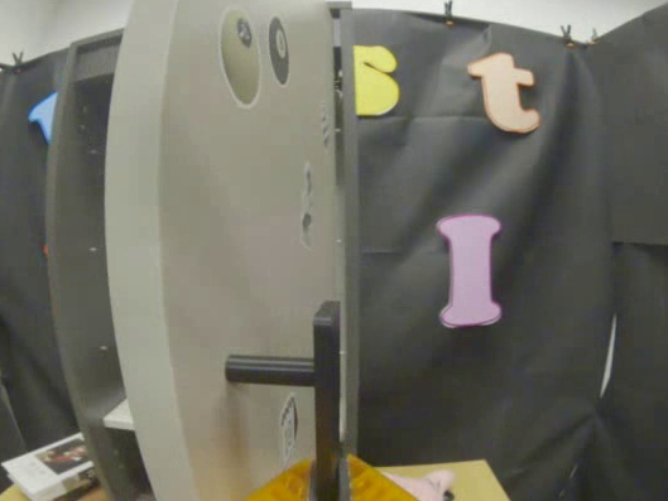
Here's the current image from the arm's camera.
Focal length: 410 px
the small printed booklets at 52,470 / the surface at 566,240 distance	1364 millimetres
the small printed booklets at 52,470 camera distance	578 millimetres
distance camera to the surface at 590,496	871 millimetres
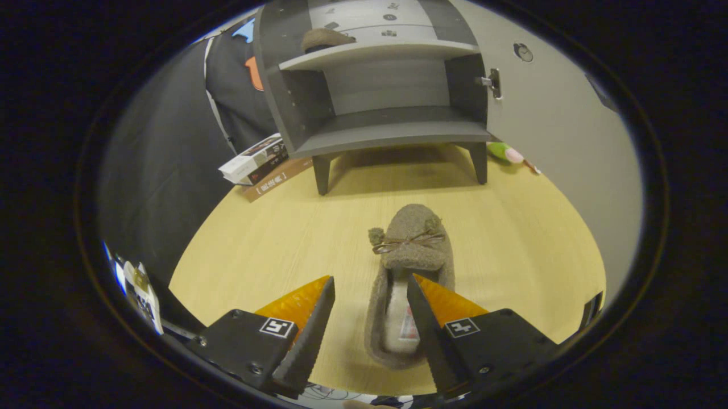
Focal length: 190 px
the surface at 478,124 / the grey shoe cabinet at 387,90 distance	277 millimetres
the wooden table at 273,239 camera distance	313 millimetres
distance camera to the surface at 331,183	439 millimetres
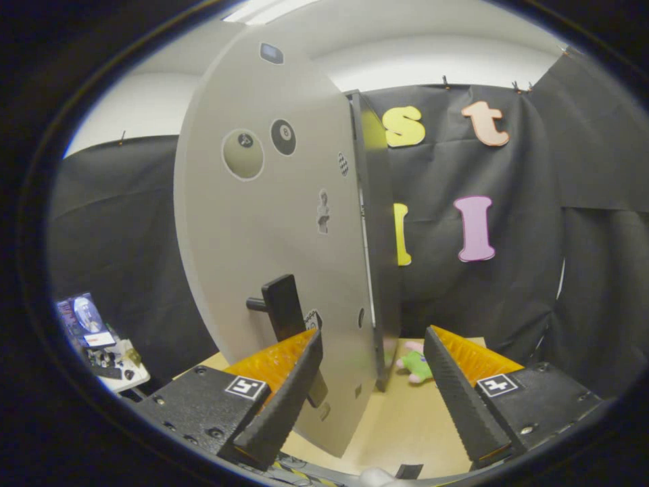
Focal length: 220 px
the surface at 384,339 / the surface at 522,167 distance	948 millimetres
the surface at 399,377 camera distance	595 millimetres
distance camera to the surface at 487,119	622 millimetres
